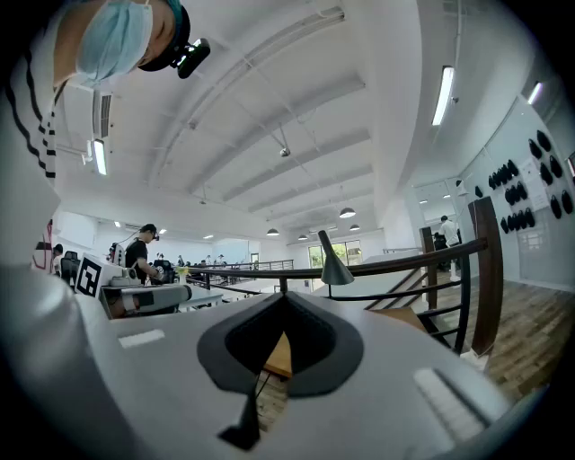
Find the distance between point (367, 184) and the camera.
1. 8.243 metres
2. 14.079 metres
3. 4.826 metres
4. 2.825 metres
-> 3
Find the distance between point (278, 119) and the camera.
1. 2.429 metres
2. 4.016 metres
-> 1
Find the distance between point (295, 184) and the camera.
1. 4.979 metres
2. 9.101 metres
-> 1
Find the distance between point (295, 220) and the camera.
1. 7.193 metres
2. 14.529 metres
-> 1
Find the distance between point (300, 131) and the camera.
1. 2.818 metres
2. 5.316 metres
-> 1
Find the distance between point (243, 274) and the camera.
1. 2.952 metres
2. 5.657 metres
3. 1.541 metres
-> 3
